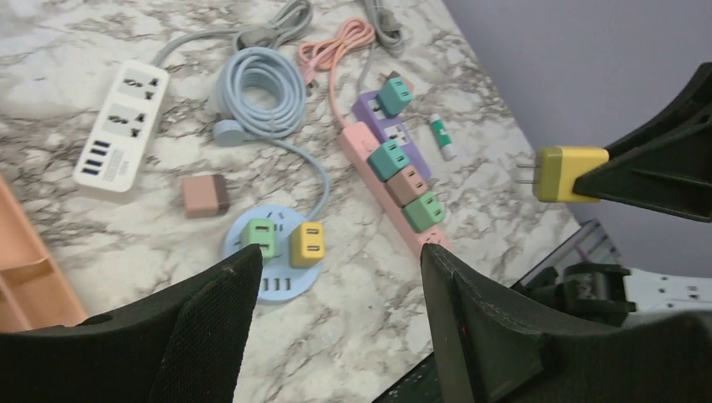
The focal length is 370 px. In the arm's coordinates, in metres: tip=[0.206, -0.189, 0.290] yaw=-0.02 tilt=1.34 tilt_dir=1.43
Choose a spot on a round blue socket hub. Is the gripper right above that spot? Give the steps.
Round blue socket hub: pixel (288, 280)
Spot straight below the gripper: (228, 326)
Offset right in the picture ≈ 0.051 m
Offset up in the picture ≈ 0.046 m
Picture right, in the arm's axes = (cos(yaw), sin(yaw)) = (cos(-0.02), sin(-0.02)) = (1.000, -0.020)
Picture up, in the arm's axes = (-sin(yaw), cos(yaw)) = (0.020, 1.000)
Move = offset right × picture right + offset up × picture up = 0.051 × (1.000, -0.020) + 0.046 × (0.020, 1.000) = (0.052, 0.045) m
Target = tip + move = (0.206, -0.189) + (0.052, 0.045) = (0.258, -0.144) m
Distance to move = √(0.052² + 0.045²) = 0.069 m
Lined up (within 0.02 m)? 0.069 ≥ 0.02, so no
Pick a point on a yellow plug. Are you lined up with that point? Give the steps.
Yellow plug: pixel (307, 245)
Spot straight below the gripper: (228, 326)
Offset right in the picture ≈ 0.056 m
Offset up in the picture ≈ 0.073 m
Picture right, in the arm's axes = (cos(yaw), sin(yaw)) = (cos(-0.02), sin(-0.02)) = (1.000, -0.020)
Picture up, in the arm's axes = (-sin(yaw), cos(yaw)) = (0.020, 1.000)
Move = offset right × picture right + offset up × picture up = 0.056 × (1.000, -0.020) + 0.073 × (0.020, 1.000) = (0.057, 0.072) m
Target = tip + move = (0.206, -0.189) + (0.057, 0.072) = (0.263, -0.117) m
Distance to move = √(0.057² + 0.072²) = 0.092 m
Lined up (within 0.02 m)? 0.092 ≥ 0.02, so no
